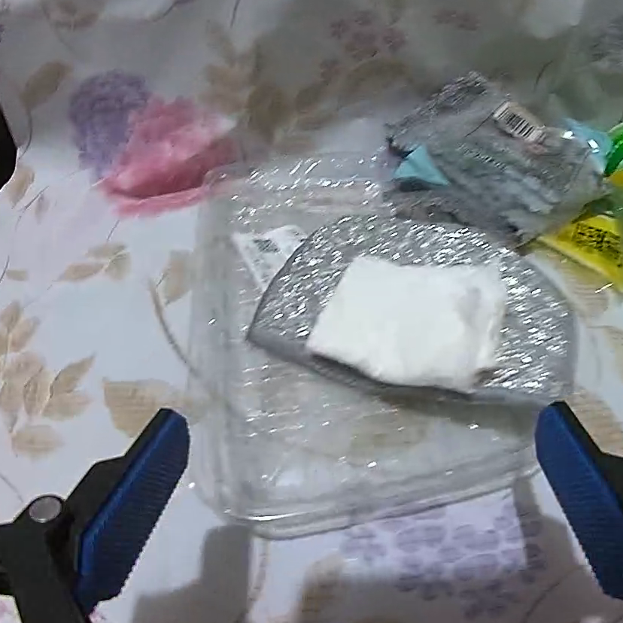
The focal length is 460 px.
**Question:** What distance separates the barcode at pixel (510, 117) from the camera?
**Answer:** The camera is 11.8in from the barcode at pixel (510, 117).

**Question:** What's the overall length of the white tissue?
**Answer:** It measures roughly 2.8in.

**Question:** Can you measure the white tissue at pixel (401, 323) to the barcode at pixel (510, 117)?
**Answer:** Looks like 8.1in.

